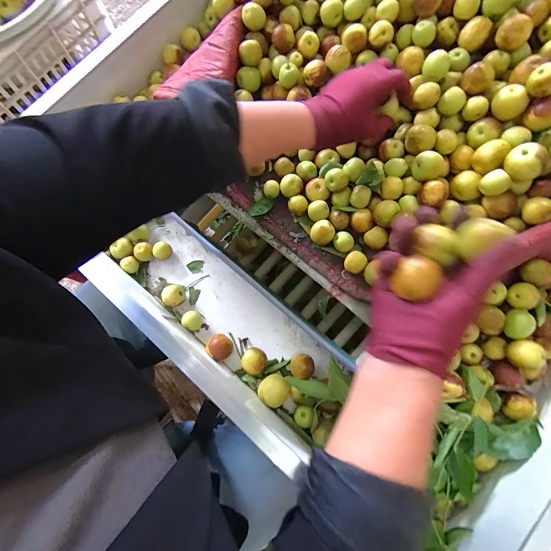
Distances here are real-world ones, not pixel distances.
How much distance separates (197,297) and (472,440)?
0.40 metres

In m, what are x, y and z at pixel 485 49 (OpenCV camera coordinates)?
(0.286, -0.308, 0.415)

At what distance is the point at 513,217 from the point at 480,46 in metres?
0.23

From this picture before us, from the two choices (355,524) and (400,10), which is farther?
(400,10)

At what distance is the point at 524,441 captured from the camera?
0.36 m

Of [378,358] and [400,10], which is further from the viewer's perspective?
[400,10]

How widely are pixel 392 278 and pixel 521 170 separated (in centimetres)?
24.0

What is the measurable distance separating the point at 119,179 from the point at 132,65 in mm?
360

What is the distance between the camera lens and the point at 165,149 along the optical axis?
0.27 meters

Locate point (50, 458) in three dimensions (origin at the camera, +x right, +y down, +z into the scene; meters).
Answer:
(-0.134, 0.109, 0.181)

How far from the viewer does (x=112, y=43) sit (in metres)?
0.46

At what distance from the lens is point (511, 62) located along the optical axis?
40.1 centimetres

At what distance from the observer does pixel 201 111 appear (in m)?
0.28

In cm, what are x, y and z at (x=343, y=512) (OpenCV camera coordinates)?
(5.2, 18.0, 23.2)

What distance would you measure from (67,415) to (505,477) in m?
0.45

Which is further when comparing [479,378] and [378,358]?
[479,378]

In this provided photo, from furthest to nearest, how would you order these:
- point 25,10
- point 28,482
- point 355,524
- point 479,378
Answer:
point 25,10 > point 479,378 > point 355,524 > point 28,482

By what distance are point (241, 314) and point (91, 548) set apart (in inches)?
12.08

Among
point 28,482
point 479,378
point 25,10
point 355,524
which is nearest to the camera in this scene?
point 28,482

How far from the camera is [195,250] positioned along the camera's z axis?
1.607ft

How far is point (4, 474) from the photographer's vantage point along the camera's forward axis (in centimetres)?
15.7

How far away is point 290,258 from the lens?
479 millimetres

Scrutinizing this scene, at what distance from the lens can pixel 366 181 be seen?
0.44m
